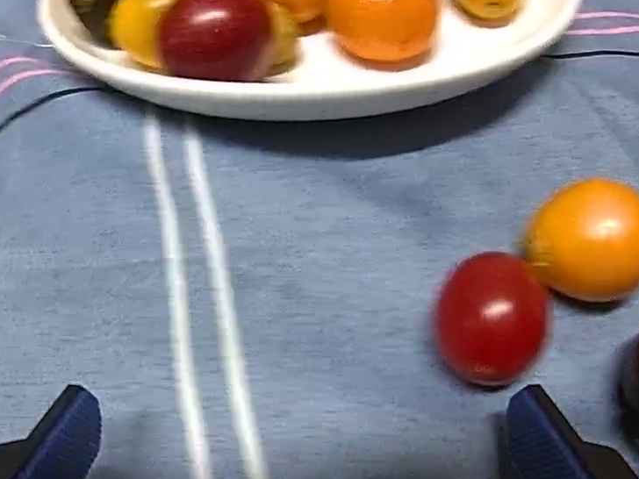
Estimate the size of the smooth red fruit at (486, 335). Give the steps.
Actual size ≈ 3.2 cm
Endpoints: (475, 384), (507, 254)
Size in the image = √((507 − 475)² + (384 − 254)²) = 134 px
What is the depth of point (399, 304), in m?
0.15
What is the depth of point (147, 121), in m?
0.18
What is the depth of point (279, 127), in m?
0.19
